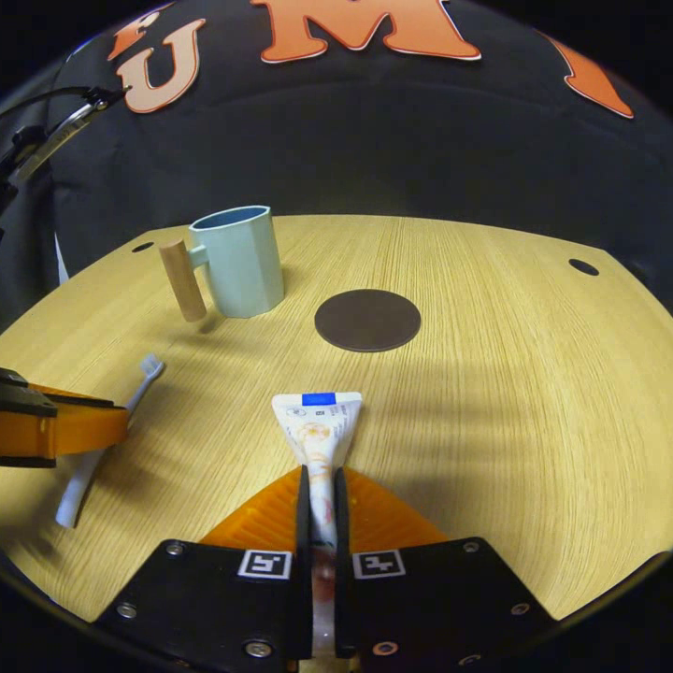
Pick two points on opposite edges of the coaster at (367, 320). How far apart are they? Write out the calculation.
Actual size ~ 9.3 cm
Edges: (314, 321), (422, 321)
Size in the image = 422 - 314 = 108 px
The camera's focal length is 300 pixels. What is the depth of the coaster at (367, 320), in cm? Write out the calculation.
Distance from the camera = focal length * actual size / size in the image = 300 * 9.3 / 108 = 25.8 cm
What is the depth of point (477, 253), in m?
0.344
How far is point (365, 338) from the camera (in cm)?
23.3
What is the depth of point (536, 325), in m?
0.225
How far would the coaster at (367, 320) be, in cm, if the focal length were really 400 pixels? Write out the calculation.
Distance from the camera = focal length * actual size / size in the image = 400 * 9.3 / 108 = 34.4 cm
